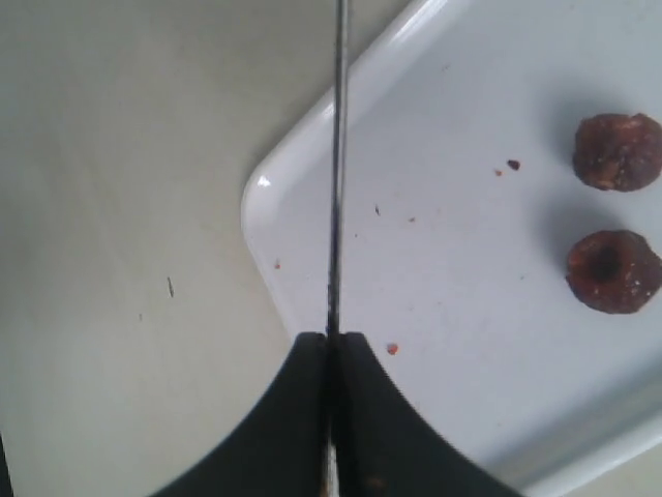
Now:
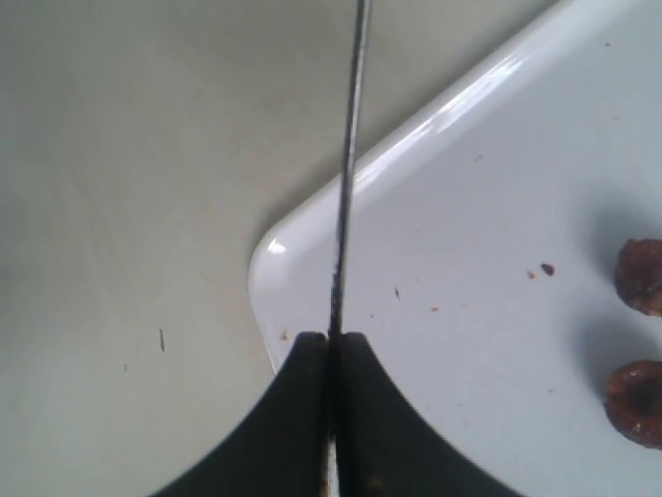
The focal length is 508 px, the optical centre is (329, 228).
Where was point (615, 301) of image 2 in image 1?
[577, 184]
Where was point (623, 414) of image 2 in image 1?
[583, 284]
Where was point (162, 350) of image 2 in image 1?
[172, 296]
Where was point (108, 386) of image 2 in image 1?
[126, 334]
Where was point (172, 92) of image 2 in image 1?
[156, 52]
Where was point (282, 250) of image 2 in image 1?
[270, 183]
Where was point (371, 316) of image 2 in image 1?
[355, 234]
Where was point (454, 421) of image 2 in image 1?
[436, 318]
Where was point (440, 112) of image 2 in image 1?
[404, 27]
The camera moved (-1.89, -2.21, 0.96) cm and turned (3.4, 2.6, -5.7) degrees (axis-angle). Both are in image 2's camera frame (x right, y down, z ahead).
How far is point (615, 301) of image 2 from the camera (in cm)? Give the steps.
Same point in image 1: (577, 184)
Lens distortion: small
With the camera's turn undone = (577, 184) rotated by (-3.4, -2.6, 5.7) degrees = (550, 238)
Parallax in x = 550 - 615 = -65 px
Pixels from centre = 550 - 329 = 221 px
Depth = (focal length × move right - pixels from centre × move ahead) / parallax = (508 × (-1.89) - 221 × 0.96) / (-65) = (-960.12 - 212.16) / (-65) = -1172.28 / (-65) = 18.0 cm
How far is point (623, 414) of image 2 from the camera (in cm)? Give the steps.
Same point in image 1: (583, 284)
Lens distortion: small
With the camera's turn undone = (583, 284) rotated by (-3.4, -2.6, 5.7) degrees = (549, 337)
Parallax in y = 337 - 414 = -77 px
Pixels from centre = 337 - 228 = 109 px
Depth = (focal length × move down - pixels from centre × move ahead) / parallax = (508 × (-2.21) - 109 × 0.96) / (-77) = (-1122.68 - 104.64) / (-77) = -1227.32 / (-77) = 15.9 cm
